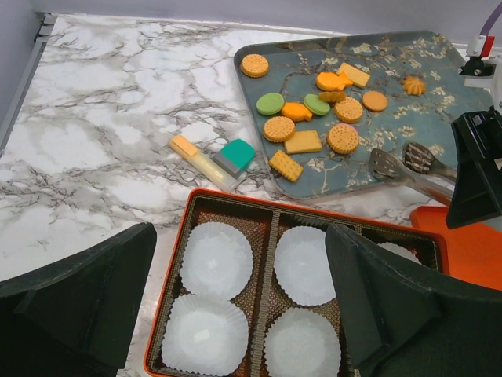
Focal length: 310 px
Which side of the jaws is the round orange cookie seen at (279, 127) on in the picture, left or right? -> right
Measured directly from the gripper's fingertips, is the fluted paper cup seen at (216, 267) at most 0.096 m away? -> No.
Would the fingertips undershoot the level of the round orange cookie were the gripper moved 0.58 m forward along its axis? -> No.
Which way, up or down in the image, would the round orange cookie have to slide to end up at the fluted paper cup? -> down
